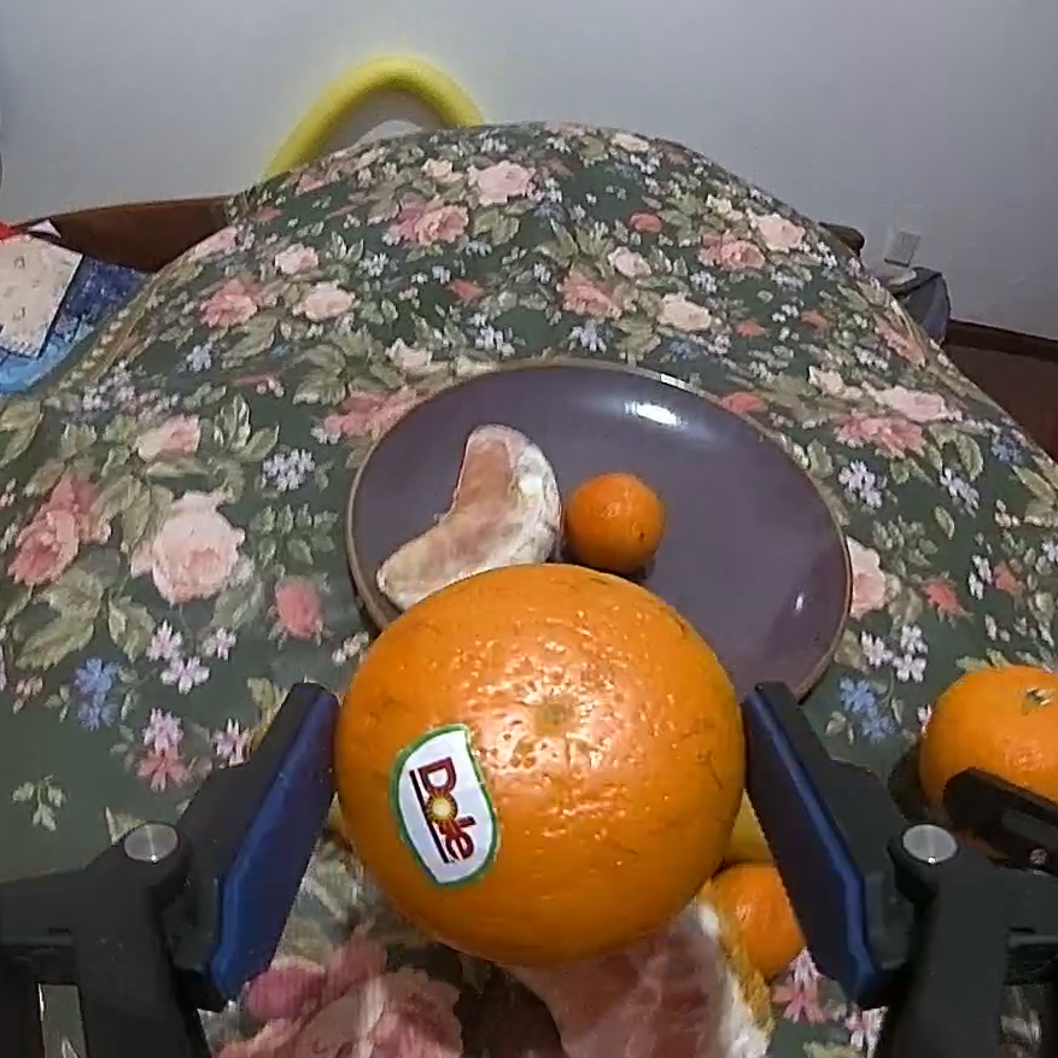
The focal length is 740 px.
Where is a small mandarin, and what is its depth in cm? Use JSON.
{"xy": [613, 519], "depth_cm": 26.7}
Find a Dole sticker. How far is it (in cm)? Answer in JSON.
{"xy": [445, 807], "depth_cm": 9.1}
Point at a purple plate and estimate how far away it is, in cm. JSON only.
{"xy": [734, 477], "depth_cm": 32.4}
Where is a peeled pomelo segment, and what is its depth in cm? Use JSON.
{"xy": [475, 506], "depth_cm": 27.8}
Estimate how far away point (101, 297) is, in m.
0.77
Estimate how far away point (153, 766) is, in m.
0.19
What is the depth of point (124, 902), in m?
0.06
